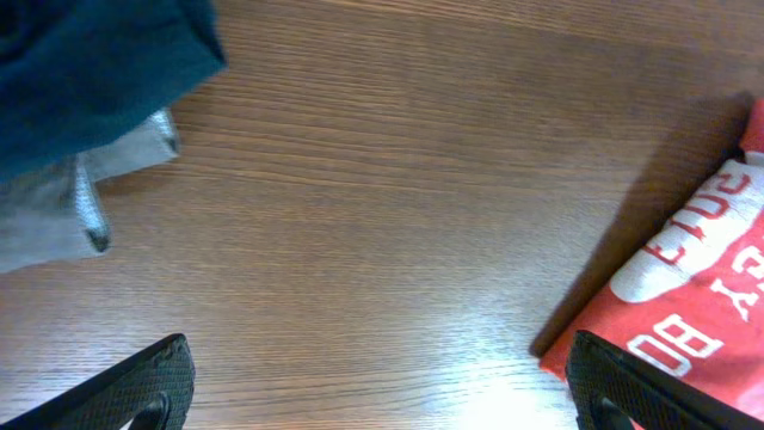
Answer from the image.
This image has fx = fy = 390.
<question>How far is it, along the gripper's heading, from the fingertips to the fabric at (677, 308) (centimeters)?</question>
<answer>14.0 centimeters</answer>
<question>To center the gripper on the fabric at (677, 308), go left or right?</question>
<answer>Right</answer>
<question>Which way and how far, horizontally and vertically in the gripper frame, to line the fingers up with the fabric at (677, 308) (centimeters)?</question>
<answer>Right 20.4 centimeters; down 10.2 centimeters</answer>
